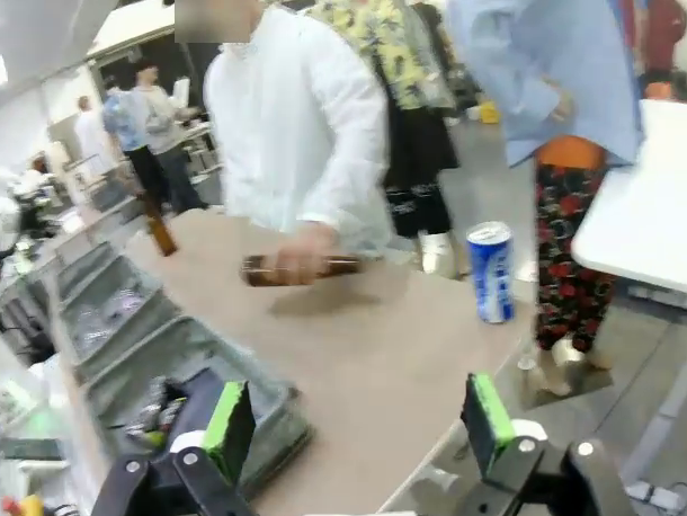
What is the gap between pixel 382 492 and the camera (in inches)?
14.09

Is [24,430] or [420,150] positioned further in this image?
[420,150]

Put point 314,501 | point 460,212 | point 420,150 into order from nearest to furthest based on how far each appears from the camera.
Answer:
1. point 314,501
2. point 420,150
3. point 460,212

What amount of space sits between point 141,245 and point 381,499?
1.138 metres

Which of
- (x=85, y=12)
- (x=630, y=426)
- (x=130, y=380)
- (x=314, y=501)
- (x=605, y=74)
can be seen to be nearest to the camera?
(x=314, y=501)

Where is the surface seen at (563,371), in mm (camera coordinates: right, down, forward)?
(827, 421, 1327)

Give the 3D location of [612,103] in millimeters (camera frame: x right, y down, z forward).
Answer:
(571, -337, 688)

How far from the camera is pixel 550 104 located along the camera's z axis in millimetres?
696

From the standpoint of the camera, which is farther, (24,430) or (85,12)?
(85,12)

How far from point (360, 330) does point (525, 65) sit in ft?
2.073

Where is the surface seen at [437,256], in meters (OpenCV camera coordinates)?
(0.505, -0.011, 2.140)

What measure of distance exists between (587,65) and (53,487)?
4.693 ft

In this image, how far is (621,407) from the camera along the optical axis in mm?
1106

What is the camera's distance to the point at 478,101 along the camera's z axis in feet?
14.943

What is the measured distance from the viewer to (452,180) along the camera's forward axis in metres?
3.085

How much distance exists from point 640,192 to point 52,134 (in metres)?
6.099

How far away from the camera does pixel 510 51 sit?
0.659 metres

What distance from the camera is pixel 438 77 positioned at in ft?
5.018

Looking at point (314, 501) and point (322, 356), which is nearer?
point (314, 501)

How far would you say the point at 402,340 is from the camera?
53.9 centimetres

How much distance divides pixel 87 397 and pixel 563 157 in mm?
1044

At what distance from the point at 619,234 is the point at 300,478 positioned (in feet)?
2.026

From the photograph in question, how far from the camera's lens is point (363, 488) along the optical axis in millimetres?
368
